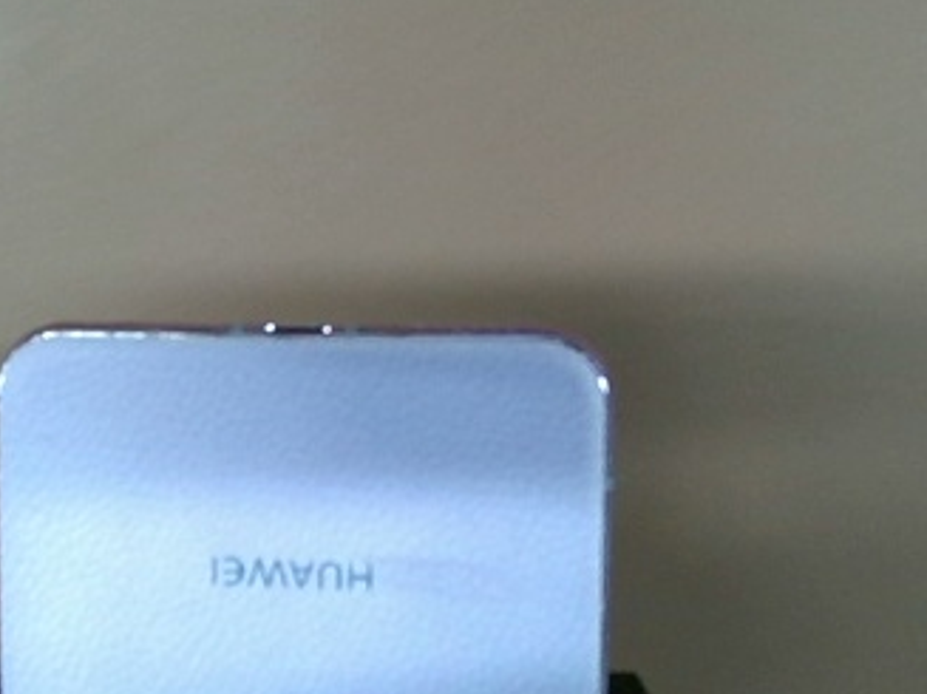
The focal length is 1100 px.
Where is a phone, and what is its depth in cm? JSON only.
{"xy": [304, 553], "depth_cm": 13.1}
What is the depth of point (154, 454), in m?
0.13
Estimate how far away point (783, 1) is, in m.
0.20
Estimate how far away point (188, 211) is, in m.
0.20
